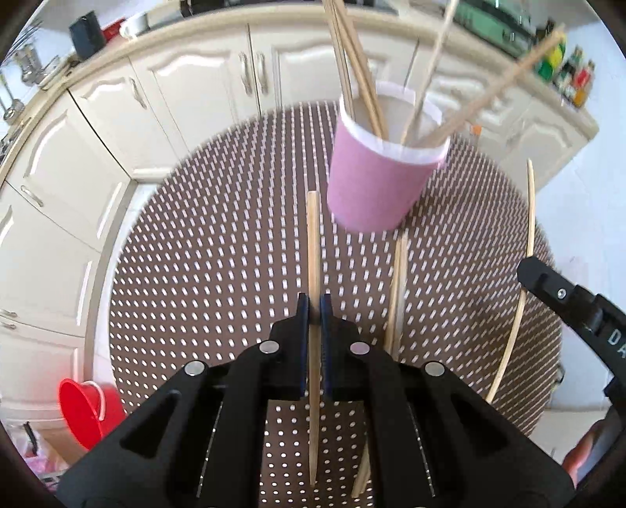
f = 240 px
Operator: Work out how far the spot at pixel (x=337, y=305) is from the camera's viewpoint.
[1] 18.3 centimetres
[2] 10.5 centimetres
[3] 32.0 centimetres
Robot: 1
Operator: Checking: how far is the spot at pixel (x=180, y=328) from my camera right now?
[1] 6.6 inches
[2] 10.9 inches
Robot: 1
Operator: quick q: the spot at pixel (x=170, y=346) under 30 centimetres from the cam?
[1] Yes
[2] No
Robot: 1
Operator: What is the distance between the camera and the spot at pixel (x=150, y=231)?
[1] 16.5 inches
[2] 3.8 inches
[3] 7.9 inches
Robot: 3
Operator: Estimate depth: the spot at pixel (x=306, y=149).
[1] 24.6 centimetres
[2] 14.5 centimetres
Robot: 1
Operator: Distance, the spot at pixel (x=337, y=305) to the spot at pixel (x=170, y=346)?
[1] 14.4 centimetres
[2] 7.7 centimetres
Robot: 1
